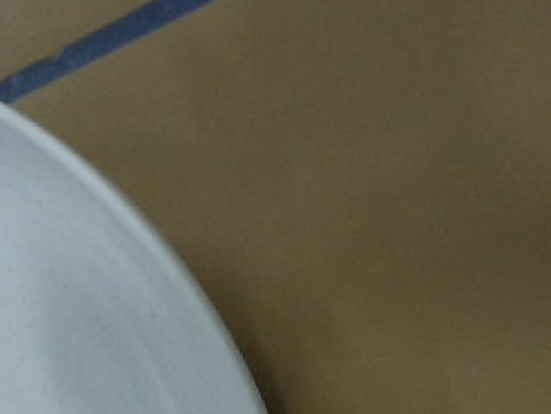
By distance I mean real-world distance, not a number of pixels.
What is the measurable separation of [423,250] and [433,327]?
2.3 centimetres

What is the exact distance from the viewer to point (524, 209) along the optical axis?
8.77 inches

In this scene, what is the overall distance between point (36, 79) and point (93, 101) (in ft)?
0.09

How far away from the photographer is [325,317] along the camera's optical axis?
0.25m

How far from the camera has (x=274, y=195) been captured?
0.26 meters

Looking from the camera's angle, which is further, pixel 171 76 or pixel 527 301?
pixel 171 76

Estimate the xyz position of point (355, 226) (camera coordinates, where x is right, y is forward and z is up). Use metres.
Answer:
(0.024, 0.246, -0.006)

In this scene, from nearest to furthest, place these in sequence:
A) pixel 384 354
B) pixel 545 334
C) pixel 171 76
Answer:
1. pixel 545 334
2. pixel 384 354
3. pixel 171 76

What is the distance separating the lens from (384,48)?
0.24m

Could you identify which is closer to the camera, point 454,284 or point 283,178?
point 454,284

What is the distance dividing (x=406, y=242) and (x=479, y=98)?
4.7cm

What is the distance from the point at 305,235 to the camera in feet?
0.83

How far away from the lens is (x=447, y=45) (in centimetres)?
22.7

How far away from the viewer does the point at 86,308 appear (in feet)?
0.72

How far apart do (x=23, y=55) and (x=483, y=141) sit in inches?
6.92

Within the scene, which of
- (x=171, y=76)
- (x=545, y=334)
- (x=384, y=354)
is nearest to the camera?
(x=545, y=334)

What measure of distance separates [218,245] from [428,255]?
7.1cm

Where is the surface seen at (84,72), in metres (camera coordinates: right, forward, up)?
(-0.070, 0.286, 0.049)

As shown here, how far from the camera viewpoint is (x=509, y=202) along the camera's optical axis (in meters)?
0.23

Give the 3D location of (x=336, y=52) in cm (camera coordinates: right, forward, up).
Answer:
(1.8, 24.2, 4.7)

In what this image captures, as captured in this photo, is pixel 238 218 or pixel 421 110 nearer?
pixel 421 110

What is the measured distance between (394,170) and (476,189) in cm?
2.5

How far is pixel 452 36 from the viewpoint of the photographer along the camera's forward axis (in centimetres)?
22.6
